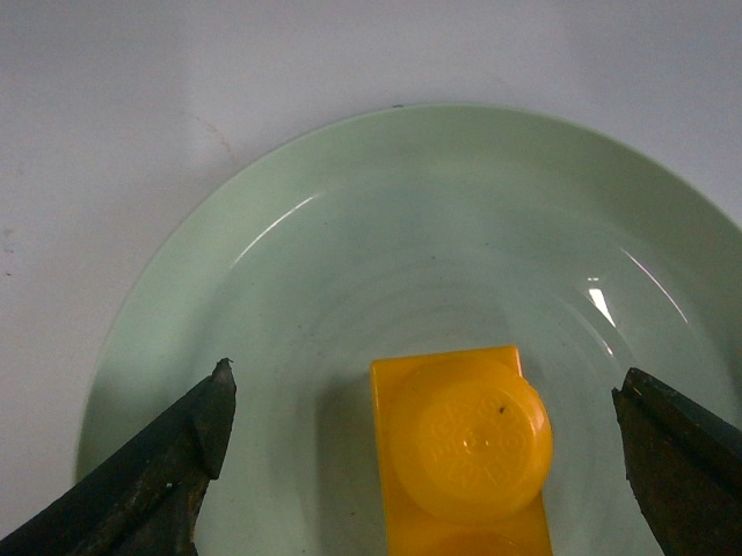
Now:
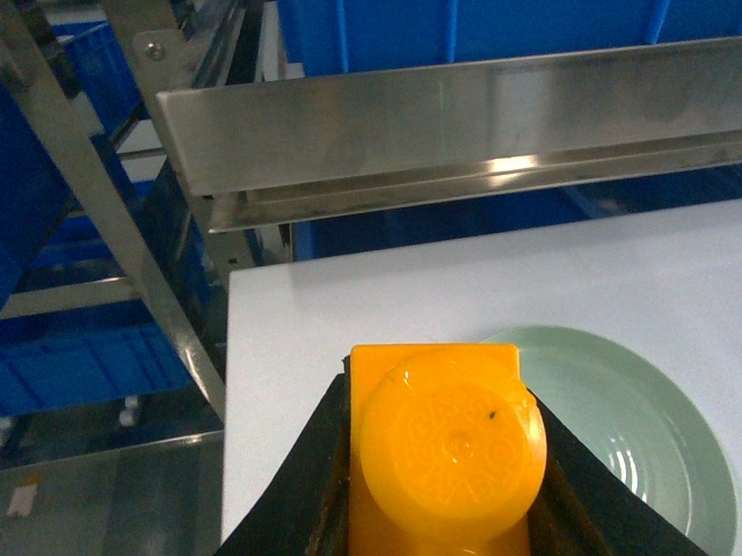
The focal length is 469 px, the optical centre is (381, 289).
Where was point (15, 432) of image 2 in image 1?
out of view
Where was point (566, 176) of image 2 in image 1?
out of view
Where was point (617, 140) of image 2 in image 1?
out of view
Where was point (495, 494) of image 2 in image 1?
moved
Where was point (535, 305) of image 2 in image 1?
[466, 46]
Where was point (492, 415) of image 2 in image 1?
moved
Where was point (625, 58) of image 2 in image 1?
out of view
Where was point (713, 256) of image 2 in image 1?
out of view
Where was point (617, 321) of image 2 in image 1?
[652, 95]
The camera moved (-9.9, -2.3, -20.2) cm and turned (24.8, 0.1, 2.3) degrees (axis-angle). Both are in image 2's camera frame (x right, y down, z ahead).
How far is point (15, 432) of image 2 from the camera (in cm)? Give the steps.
In image 1: out of view, so can't triangulate
Depth by eye ≈ 91.5 cm
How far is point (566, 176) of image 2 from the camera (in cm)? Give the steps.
In image 1: out of view, so can't triangulate
Depth by eye ≈ 36.5 cm
